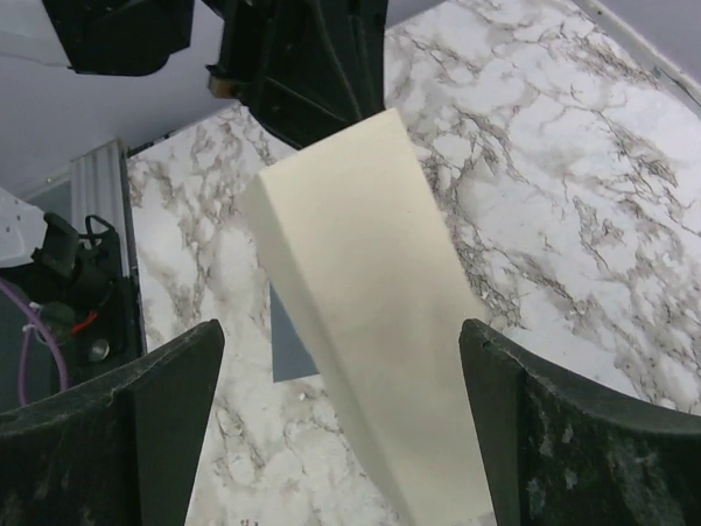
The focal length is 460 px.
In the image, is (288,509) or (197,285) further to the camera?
(197,285)

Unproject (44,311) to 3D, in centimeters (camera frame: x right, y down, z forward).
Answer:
(-38.6, 6.2, 57.6)

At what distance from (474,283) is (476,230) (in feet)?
0.218

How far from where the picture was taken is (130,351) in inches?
22.66

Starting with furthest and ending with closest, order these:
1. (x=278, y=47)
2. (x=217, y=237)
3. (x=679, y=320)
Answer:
(x=217, y=237) → (x=679, y=320) → (x=278, y=47)

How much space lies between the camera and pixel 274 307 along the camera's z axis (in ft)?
1.800

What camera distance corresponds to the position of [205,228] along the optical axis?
0.637 metres

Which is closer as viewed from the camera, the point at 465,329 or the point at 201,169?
the point at 465,329

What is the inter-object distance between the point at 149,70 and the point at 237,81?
0.322 feet

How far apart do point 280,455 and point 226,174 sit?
400mm

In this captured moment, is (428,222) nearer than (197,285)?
Yes

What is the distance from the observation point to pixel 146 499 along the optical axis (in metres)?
0.096

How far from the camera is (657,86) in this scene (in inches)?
21.15

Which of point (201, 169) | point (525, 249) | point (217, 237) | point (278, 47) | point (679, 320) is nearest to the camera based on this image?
point (278, 47)

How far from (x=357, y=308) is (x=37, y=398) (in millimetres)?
582

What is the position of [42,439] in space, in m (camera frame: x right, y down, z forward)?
(-0.045, 0.026, 0.066)

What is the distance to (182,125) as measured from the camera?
31.20 inches

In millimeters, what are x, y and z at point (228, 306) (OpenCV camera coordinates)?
(-152, 54, 568)

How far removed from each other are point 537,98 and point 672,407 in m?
0.387

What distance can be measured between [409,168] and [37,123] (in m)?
0.755

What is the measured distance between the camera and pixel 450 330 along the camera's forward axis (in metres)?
0.195

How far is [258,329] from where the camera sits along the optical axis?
542 mm

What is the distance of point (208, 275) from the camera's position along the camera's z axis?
59.9cm
